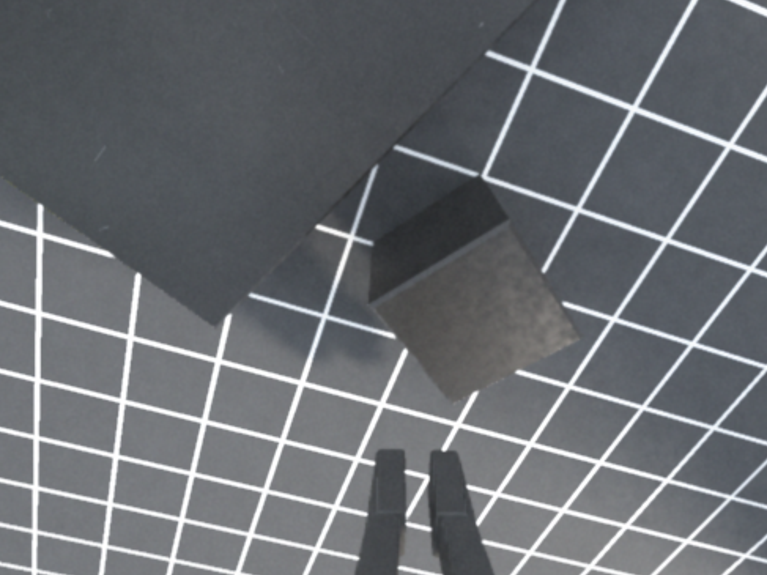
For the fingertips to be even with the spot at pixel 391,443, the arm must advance 0.033 m.
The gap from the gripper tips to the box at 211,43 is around 0.122 m.
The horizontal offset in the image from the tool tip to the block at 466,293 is 0.009 m to the right.
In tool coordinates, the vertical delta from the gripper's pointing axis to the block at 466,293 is 0.063 m up.
